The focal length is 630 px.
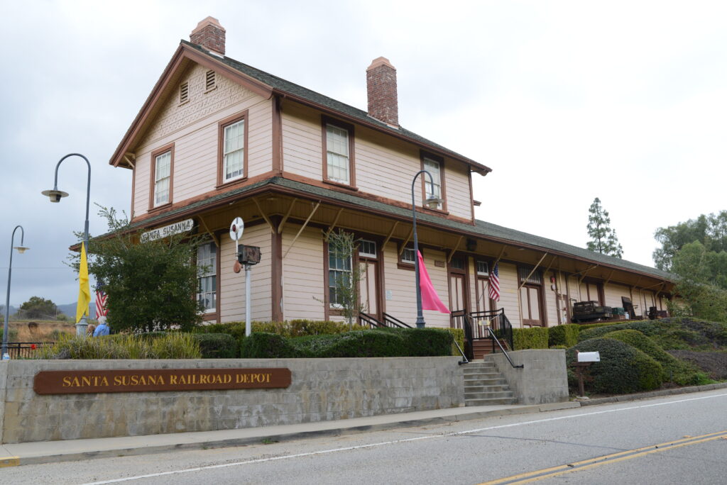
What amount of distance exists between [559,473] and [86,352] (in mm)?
8427

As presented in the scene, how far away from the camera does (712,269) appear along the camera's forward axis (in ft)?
205

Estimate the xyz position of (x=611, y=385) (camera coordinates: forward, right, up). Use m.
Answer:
(17.70, 6.93, -4.00)

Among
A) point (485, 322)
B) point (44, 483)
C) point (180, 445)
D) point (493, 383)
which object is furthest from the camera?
point (485, 322)

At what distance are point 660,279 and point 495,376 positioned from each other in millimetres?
24287

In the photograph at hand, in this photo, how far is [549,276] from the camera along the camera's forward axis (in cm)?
2889

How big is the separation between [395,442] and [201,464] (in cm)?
324

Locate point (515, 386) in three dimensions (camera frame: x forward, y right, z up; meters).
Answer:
(16.47, 3.94, -3.74)

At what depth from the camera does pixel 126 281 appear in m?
15.9

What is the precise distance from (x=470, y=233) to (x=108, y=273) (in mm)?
11746

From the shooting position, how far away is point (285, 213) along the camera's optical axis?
57.1ft

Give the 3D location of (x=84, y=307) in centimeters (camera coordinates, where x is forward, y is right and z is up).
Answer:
(1681, -739, -172)

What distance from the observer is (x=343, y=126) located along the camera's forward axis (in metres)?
20.8

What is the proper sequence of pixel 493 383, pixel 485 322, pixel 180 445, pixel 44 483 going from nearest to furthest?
1. pixel 44 483
2. pixel 180 445
3. pixel 493 383
4. pixel 485 322

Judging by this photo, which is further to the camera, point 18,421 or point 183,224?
point 183,224

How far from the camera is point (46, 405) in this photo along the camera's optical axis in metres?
10.1

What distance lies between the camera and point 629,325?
84.7 feet

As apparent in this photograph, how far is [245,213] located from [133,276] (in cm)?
363

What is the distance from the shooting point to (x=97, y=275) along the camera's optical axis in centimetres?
1612

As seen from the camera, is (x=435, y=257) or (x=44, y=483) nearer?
(x=44, y=483)

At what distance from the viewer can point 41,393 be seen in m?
10.1

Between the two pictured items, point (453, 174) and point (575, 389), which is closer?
point (575, 389)

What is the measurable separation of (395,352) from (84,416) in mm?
7155
